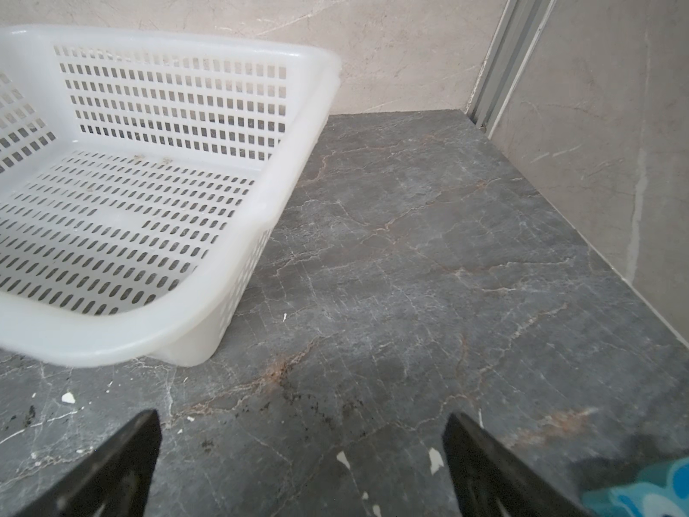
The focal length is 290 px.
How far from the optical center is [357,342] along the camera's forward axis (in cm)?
19.0

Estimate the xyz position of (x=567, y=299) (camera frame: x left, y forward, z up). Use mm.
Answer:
(-158, 233, -28)

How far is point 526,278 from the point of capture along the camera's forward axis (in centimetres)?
24.2

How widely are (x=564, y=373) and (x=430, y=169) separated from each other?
0.211 m

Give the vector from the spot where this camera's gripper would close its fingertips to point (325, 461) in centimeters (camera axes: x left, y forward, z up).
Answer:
(-0.2, 5.3, -4.5)

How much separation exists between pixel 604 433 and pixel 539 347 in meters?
0.047

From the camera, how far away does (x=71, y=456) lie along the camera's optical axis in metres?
0.130

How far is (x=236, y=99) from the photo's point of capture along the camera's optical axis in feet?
0.823

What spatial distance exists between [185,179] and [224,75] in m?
0.099

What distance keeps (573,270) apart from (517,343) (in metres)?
0.092

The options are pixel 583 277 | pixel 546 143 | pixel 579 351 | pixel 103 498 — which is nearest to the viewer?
pixel 103 498

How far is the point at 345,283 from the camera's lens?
21.8cm

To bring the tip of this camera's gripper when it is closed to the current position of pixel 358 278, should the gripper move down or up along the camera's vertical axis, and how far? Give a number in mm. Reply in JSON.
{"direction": "up", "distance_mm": 36}

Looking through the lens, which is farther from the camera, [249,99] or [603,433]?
[249,99]

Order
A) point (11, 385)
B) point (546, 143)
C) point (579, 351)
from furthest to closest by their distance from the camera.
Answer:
1. point (546, 143)
2. point (579, 351)
3. point (11, 385)

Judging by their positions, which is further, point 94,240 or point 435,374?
point 94,240

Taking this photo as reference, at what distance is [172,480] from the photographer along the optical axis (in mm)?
132

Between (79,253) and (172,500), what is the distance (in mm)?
186

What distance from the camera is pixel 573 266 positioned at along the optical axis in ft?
0.835

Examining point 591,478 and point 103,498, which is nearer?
point 103,498

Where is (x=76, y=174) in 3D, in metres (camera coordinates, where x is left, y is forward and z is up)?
(0.273, 0.261, 0.080)

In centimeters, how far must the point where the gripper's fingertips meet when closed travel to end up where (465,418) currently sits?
5.0

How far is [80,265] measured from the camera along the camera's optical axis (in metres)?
0.196

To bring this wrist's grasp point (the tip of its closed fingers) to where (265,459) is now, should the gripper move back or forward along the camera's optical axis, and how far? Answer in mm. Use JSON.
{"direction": "forward", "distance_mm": 49}

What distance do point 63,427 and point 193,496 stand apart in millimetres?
83

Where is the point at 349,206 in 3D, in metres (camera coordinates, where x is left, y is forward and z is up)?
(-0.002, 0.276, 0.046)

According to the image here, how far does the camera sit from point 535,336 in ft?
0.686
